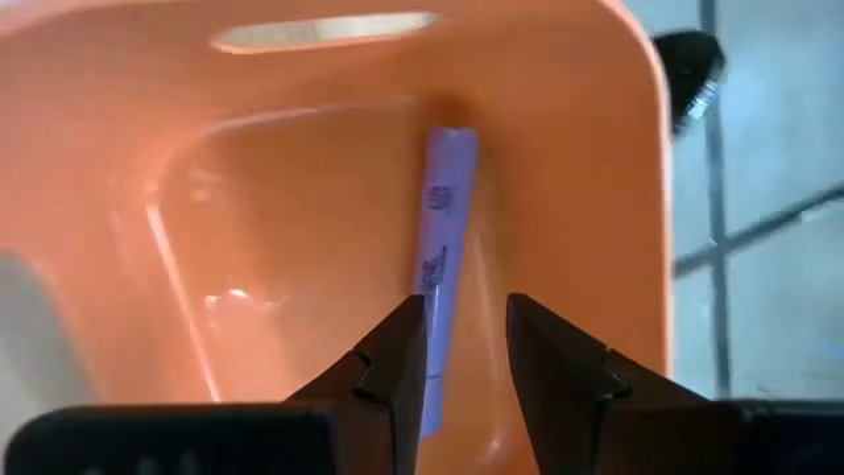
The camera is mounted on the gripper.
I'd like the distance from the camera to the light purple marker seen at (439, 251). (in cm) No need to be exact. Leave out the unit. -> 16
